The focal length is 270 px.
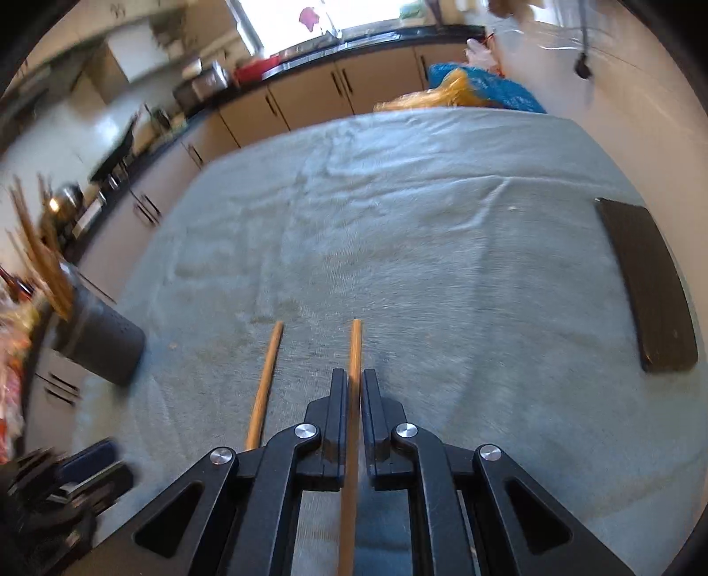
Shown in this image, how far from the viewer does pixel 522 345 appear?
13.7 cm

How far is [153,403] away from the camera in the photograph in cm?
19.3

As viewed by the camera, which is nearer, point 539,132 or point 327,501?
point 327,501

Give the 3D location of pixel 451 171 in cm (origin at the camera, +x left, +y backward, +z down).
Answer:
(-10.2, -23.2, -13.4)

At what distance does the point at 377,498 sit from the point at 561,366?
0.130 m

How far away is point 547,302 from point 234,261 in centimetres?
27.2

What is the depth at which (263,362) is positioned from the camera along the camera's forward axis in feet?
0.601

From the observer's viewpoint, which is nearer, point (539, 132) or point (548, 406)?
point (548, 406)

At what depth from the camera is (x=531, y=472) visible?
10.0 cm

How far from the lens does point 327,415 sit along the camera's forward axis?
91 millimetres

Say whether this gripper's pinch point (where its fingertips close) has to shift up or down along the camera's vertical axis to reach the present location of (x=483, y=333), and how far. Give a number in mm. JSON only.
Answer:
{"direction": "up", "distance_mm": 20}

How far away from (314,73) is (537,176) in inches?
50.20

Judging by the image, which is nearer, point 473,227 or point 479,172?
point 473,227

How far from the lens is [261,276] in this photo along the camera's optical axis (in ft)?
0.751

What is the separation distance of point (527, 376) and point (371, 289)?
0.118 meters

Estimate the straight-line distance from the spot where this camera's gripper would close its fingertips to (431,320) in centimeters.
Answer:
6.7

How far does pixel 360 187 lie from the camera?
255mm

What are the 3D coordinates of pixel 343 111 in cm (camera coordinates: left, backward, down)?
(2.9, -112.1, -98.5)

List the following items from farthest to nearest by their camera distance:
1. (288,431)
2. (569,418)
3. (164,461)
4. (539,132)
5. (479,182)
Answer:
(539,132) > (479,182) > (164,461) > (569,418) > (288,431)

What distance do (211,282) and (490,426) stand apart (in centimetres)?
26.6

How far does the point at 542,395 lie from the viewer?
0.119 metres

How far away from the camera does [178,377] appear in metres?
0.200

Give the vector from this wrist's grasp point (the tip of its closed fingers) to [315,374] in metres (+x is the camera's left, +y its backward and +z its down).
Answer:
(0.022, -0.039, 0.007)

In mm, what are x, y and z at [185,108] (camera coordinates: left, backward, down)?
(968, -1062, -1168)

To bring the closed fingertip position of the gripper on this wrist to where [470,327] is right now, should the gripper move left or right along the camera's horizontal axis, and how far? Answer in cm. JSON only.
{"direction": "right", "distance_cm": 7.3}

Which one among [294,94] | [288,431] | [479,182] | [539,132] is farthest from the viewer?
[294,94]

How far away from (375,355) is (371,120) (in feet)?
1.186
